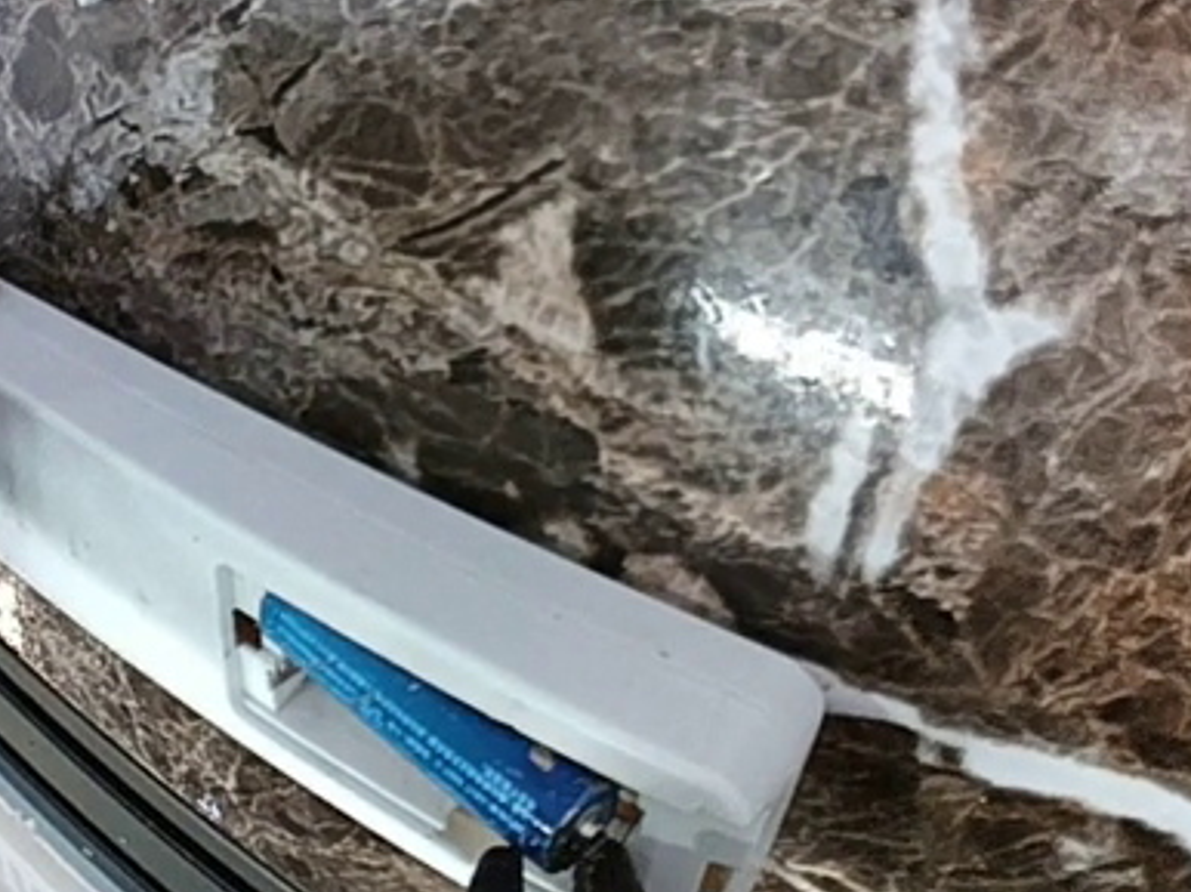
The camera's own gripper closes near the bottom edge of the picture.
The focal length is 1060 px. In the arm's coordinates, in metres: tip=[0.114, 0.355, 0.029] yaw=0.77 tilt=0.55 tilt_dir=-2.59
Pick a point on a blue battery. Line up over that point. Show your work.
Blue battery: at (532, 794)
Spot straight below the gripper: (650, 764)
Offset right in the image: about -0.002 m
Offset up in the image: about 0.013 m (as if seen from straight overhead; perspective puts the point's pixel below the landing spot)
Image right, in the arm's axes = (cos(yaw), sin(yaw)) = (cos(0.77), sin(0.77)) = (0.718, 0.696)
Image up, in the arm's axes = (-sin(yaw), cos(yaw)) = (-0.696, 0.718)
Move = offset right * image right + offset up * image up = -0.002 * (0.718, 0.696) + 0.013 * (-0.696, 0.718) = (-0.010, 0.008) m
Target = tip + move = (0.114, 0.355) + (-0.010, 0.008) = (0.104, 0.363) m
Length of the move = sqrt((-0.010)^2 + 0.008^2) = 0.013 m
Lined up already (within 0.02 m)? 0.013 < 0.02, so yes
